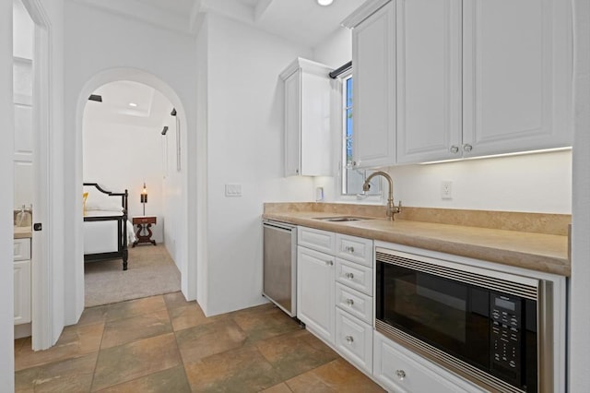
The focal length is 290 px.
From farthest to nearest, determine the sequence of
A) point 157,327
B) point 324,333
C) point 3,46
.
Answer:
point 157,327
point 324,333
point 3,46

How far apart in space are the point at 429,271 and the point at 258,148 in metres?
2.03

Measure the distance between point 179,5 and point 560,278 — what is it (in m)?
3.44

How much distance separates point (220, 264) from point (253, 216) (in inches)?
21.9

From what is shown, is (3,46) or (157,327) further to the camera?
(157,327)

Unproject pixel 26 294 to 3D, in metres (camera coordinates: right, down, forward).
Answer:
(-2.04, 0.75, 2.18)

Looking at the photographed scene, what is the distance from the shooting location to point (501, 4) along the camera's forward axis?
1.30 metres

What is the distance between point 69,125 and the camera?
246 centimetres

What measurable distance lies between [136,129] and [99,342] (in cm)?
583

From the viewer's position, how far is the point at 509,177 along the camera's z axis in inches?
61.5

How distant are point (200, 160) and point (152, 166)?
15.7 feet

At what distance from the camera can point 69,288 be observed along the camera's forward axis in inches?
97.3

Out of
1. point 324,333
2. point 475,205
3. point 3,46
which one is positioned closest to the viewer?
point 3,46

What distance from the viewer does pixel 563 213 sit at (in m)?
1.36

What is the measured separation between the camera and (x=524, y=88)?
1.23 metres

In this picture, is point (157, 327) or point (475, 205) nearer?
point (475, 205)

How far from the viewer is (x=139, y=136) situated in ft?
22.5

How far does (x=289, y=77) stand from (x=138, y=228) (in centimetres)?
505

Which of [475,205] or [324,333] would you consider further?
[324,333]

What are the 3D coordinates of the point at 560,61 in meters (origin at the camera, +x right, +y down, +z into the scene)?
(1.04, -0.53, 1.12)

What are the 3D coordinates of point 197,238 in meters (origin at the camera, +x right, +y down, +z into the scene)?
(-1.02, 0.44, 3.00)

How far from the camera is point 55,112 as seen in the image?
2.22 metres

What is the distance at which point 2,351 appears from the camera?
1220 mm
